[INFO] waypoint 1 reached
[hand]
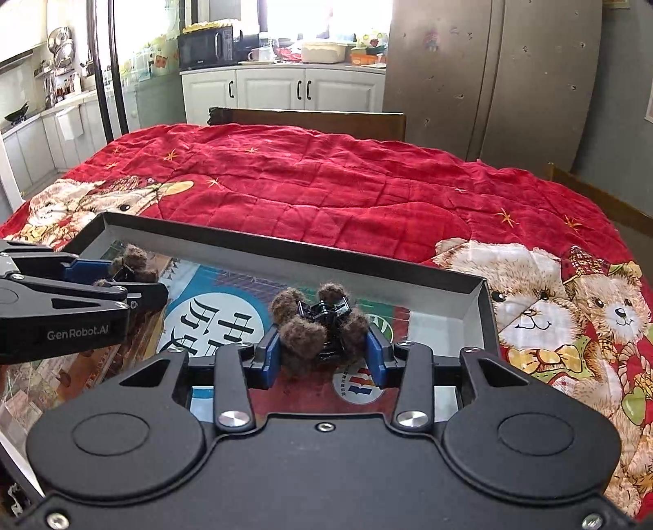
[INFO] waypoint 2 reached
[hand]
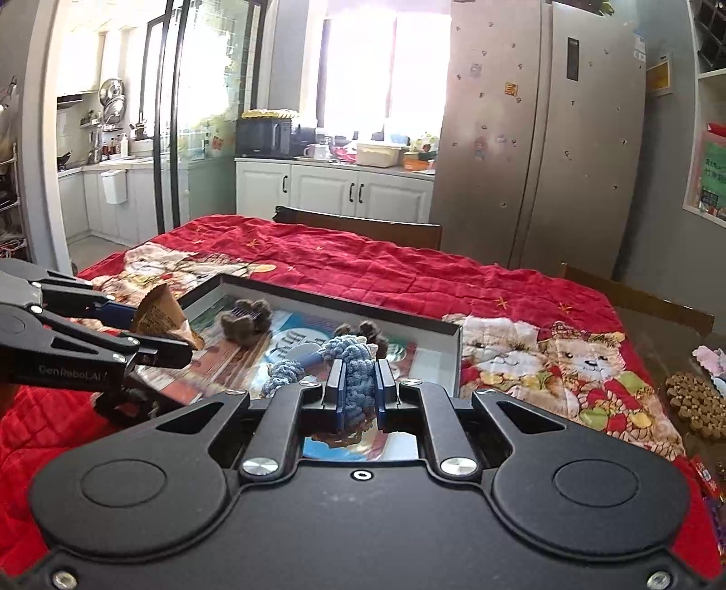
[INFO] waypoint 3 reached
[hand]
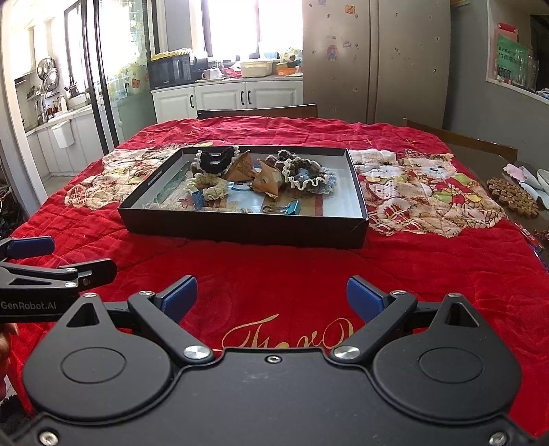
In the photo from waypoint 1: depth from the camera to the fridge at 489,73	35.6 in
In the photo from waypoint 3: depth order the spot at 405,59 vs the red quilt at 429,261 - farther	the spot at 405,59
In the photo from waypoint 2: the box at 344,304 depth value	15.7 in
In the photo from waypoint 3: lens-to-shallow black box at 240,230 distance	11.4 in
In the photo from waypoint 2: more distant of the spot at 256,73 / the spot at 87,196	the spot at 87,196
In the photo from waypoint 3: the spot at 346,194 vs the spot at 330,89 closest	the spot at 346,194
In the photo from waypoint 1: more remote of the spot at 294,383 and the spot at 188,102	the spot at 188,102
